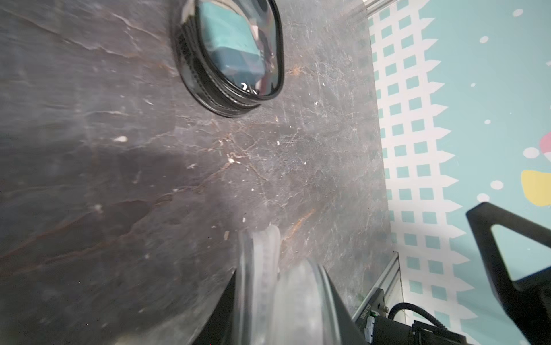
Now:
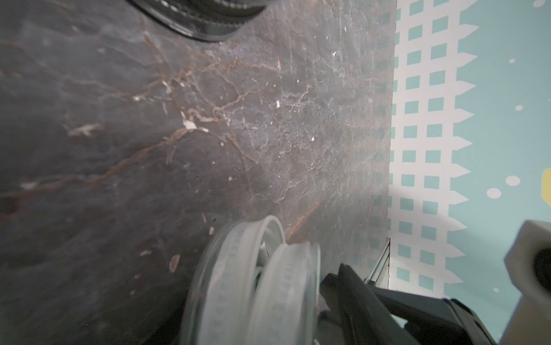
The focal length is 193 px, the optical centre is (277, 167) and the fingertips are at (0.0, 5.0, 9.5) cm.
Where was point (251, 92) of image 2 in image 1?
[261, 138]
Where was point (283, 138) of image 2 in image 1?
[283, 164]
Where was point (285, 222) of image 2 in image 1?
[289, 221]
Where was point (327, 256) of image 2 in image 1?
[327, 254]
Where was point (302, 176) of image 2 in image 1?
[299, 189]
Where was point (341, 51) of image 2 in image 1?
[322, 100]
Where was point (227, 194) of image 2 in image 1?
[251, 199]
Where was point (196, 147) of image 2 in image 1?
[234, 171]
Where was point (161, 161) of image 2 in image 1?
[220, 179]
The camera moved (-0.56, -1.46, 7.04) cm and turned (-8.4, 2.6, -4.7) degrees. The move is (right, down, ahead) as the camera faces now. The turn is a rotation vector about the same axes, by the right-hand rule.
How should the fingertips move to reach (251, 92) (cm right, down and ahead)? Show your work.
Same point in image 1: (261, 138)
Lens distortion: small
Without the rotation = (261, 138) rotated by (8.4, -2.6, 4.7) degrees = (255, 106)
Parallax in y = 106 − 92 = 14 px
Pixels from centre = 106 − 167 = -61 px
Depth = (focal length × move down − pixels from centre × move ahead) / parallax = (193 × (-1.46) − (-61) × 7.04) / 14 = (-281.78 − (-429.44)) / 14 = 147.66 / 14 = 10.5 cm
Right of the camera ≈ -1.4 cm
Down from the camera ≈ -3.8 cm
Offset = (right, down, depth) − fingertips = (-1.4, -3.8, 10.5) − (0.0, 5.0, 9.5) = (-1.4, -8.8, 1.0) cm
Would closing now pinch that exact spot? no
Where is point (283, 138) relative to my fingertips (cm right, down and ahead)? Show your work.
Same point in image 1: (283, 164)
Lens distortion: small
Without the rotation = (283, 164) rotated by (8.4, -2.6, 4.7) degrees = (276, 136)
Parallax in x = 276 − 283 = -7 px, too small to triangulate
Depth by eye ≈ 13.7 cm
Right of the camera ≈ 0.4 cm
Down from the camera ≈ -1.9 cm
Offset = (right, down, depth) − fingertips = (0.4, -1.9, 13.7) − (0.0, 5.0, 9.5) = (0.4, -6.9, 4.2) cm
Would closing now pinch that exact spot? no
